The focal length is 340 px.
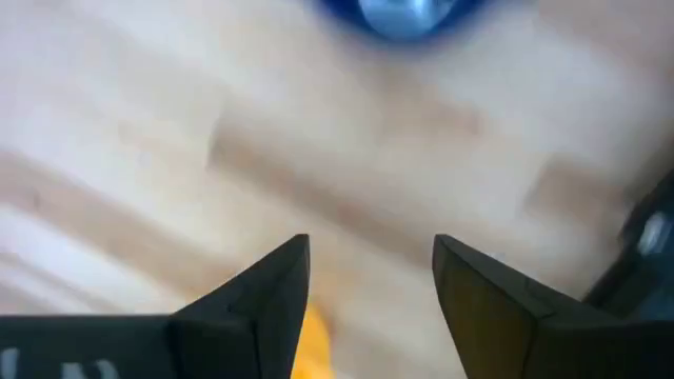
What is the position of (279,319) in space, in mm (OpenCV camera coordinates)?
(-12, 26, 69)

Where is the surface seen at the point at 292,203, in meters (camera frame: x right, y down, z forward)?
(-0.026, 0.007, 0.186)

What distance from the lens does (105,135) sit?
189 mm

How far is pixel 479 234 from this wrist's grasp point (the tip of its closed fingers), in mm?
91

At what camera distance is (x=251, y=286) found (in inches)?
2.72

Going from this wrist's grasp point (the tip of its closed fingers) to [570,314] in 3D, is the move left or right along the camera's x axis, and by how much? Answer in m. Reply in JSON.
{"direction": "right", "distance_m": 0.030}

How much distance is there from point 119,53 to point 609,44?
0.231 metres

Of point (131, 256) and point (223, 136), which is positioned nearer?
point (223, 136)

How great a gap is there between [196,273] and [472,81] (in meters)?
0.187

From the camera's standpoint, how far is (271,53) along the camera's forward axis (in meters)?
0.164

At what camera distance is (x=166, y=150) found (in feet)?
0.613

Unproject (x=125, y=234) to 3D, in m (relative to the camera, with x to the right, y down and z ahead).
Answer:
(-0.131, 0.026, 0.206)

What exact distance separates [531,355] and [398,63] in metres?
0.132

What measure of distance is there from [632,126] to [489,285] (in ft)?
0.445

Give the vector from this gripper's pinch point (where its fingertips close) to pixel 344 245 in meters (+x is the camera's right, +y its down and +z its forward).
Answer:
(-0.008, 0.012, 0.079)

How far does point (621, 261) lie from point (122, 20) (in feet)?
0.897

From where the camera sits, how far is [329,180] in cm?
17.9

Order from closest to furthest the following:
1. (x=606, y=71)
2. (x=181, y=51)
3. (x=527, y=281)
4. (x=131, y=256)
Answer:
1. (x=527, y=281)
2. (x=606, y=71)
3. (x=181, y=51)
4. (x=131, y=256)

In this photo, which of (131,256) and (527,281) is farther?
(131,256)

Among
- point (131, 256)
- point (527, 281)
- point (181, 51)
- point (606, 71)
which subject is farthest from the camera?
point (131, 256)

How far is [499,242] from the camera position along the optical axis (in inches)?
6.88

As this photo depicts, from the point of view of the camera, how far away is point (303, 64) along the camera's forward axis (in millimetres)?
164

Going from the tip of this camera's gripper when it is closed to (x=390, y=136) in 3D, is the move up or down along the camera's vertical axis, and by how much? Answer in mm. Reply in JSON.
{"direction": "up", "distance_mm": 46}

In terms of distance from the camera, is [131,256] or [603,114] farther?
[131,256]

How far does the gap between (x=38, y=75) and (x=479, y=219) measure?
9.81 inches

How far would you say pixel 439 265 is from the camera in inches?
3.86

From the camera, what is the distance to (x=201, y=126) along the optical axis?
0.180 metres
